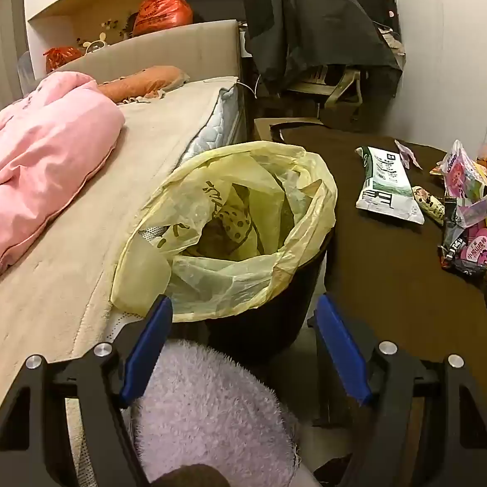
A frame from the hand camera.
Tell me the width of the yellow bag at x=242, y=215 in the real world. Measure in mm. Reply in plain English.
175mm wide.
